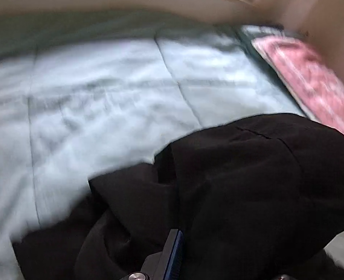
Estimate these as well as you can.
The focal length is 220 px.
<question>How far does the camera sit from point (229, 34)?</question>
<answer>82.9 cm</answer>
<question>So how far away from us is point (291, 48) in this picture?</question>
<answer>74.7 cm</answer>
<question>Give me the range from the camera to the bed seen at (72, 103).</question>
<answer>41.1 cm</answer>
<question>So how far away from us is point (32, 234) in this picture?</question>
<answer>22.9 cm</answer>
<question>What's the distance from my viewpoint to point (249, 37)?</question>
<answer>81.2 cm</answer>
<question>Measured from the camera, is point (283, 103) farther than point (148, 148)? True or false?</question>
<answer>true</answer>
